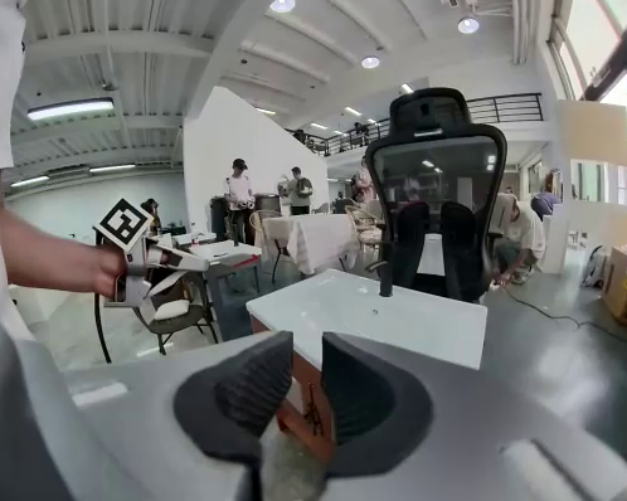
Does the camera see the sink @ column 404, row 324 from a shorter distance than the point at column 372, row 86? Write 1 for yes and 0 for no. 1
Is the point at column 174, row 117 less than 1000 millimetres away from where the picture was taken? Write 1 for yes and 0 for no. 0
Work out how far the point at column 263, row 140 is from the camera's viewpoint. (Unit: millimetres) 3812 millimetres
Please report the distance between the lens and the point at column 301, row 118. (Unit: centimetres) 593.6 centimetres
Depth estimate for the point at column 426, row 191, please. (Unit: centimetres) 66.1 centimetres
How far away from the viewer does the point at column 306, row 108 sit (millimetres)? 5770 millimetres
